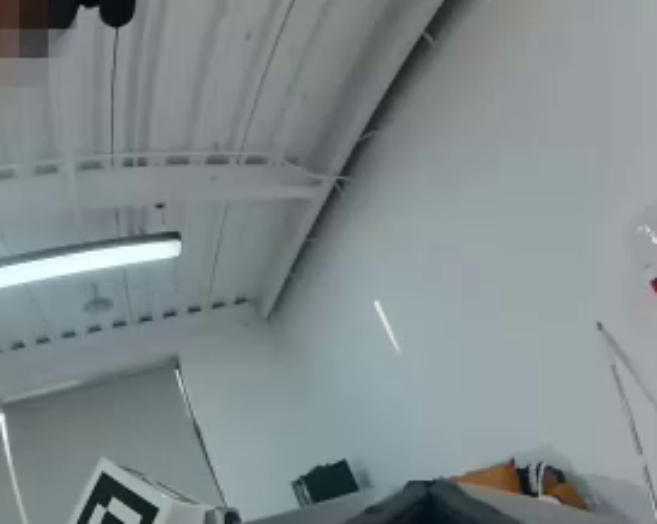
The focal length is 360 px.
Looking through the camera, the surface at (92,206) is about 6.4ft away.
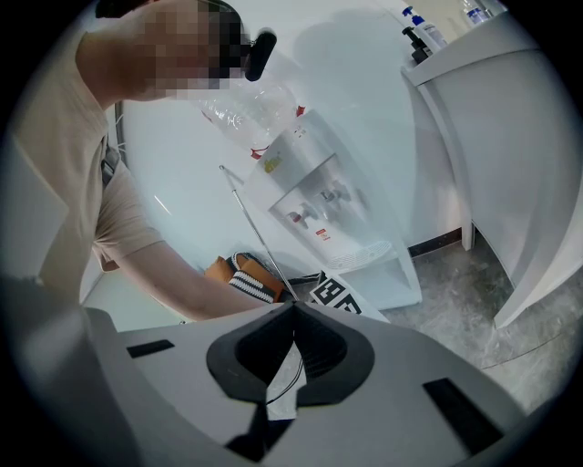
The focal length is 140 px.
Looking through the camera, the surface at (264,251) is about 3.7ft away.
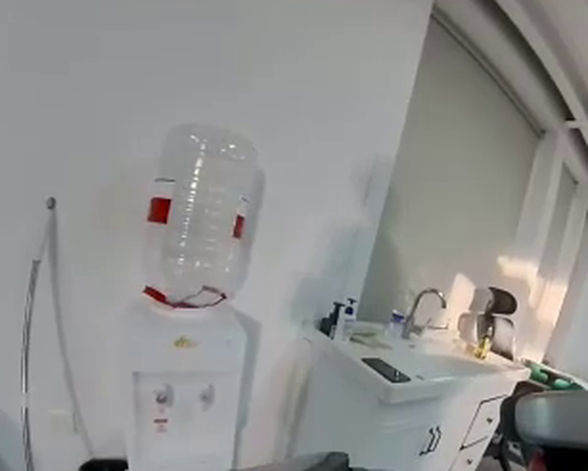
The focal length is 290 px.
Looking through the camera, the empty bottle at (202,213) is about 2.4ft away.
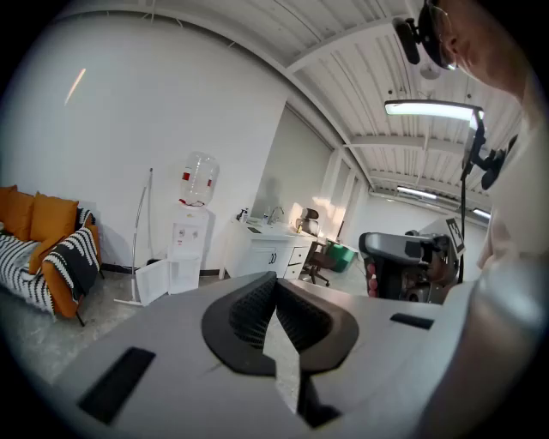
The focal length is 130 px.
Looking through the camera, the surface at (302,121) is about 6.0ft away.
